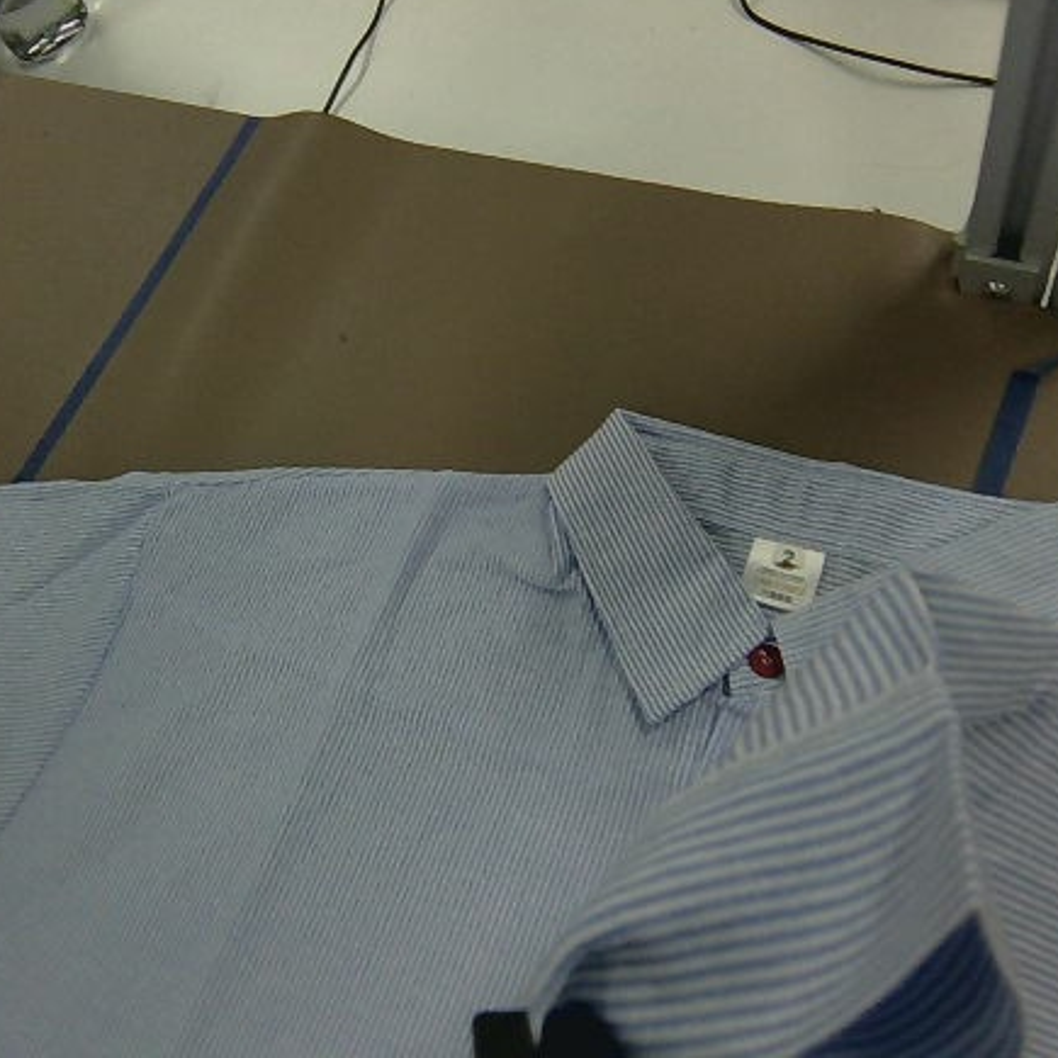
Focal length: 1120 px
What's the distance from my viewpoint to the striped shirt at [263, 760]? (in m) Looks like 0.436 metres.
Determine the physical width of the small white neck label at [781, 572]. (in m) Close to 0.025 metres.
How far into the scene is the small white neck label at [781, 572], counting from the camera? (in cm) 41.1 centimetres, roughly.
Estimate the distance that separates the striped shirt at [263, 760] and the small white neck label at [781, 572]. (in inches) Around 8.2 inches.
